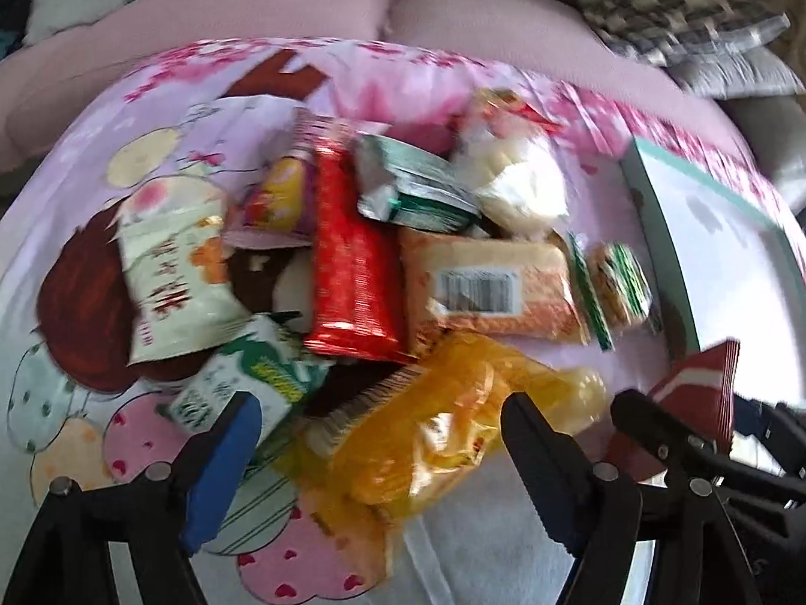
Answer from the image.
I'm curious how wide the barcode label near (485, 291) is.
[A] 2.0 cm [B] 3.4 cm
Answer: A
